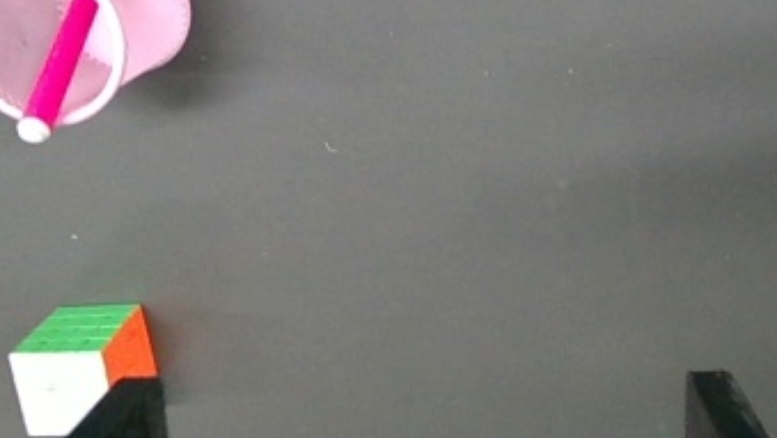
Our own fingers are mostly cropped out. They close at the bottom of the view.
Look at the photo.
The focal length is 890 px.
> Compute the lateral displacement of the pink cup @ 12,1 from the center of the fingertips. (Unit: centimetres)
left 25.0 cm
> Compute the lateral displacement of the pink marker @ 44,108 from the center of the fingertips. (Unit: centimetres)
left 21.2 cm
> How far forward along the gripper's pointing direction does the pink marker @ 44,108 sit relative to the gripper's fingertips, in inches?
about 11.1 in
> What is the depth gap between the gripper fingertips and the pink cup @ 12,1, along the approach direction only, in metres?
about 0.329 m
